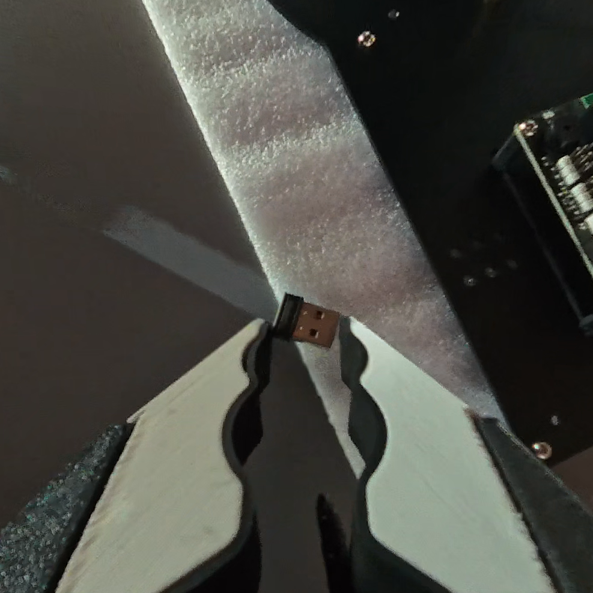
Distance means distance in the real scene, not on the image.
Going straight from the point at column 181, row 17 to the point at column 336, row 519 covers 0.180m.
The distance from the camera to the small black USB dongle at column 308, row 322 comes out to 0.152m.
The point at column 370, row 356 is at a depth of 0.113m.
Measured from the camera, the closer of the black base plate at column 453, row 109 and the point at column 336, row 519 is the point at column 336, row 519.
